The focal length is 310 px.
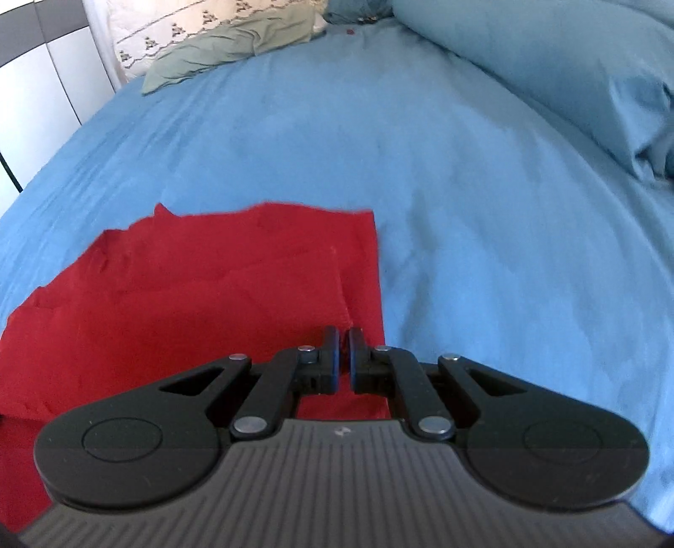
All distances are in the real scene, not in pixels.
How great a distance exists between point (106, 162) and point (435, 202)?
1.780ft

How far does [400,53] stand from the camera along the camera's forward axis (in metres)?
0.520

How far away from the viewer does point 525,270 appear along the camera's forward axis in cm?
16.8

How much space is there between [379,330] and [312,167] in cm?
17.4

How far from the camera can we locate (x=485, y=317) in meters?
0.154

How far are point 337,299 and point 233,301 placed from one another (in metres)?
0.056

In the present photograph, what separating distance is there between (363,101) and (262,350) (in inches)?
13.46

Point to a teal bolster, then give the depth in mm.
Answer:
(547, 63), 247 mm

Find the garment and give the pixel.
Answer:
(189, 295)

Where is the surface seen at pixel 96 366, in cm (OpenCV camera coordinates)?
(-15.3, 6.0, 14.3)

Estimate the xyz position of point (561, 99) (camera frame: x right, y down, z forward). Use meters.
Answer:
(0.251, -0.195, 0.255)

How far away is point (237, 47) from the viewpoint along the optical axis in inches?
28.45

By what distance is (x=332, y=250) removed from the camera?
0.169m

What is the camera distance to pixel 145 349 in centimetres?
14.8

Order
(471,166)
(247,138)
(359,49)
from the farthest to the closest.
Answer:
(359,49) → (247,138) → (471,166)

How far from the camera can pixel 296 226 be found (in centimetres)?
18.3

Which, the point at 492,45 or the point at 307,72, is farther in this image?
the point at 307,72

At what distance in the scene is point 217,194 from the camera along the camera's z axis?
0.868ft

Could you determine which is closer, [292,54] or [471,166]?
[471,166]
